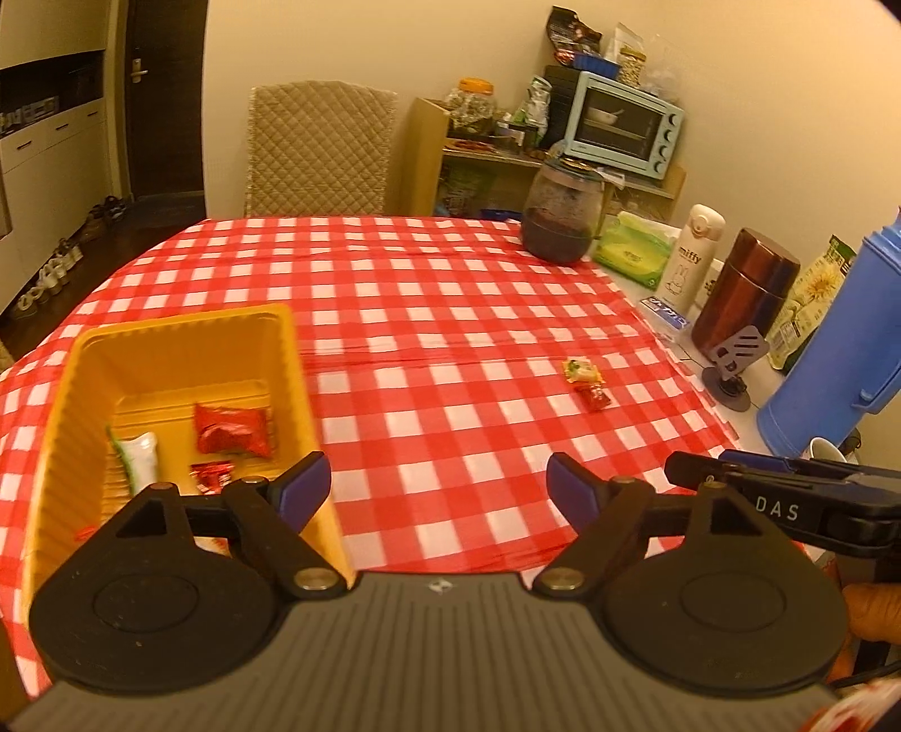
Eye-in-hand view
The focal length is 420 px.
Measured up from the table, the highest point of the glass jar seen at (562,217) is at 16 centimetres.
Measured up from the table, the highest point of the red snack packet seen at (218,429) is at 3 centimetres.
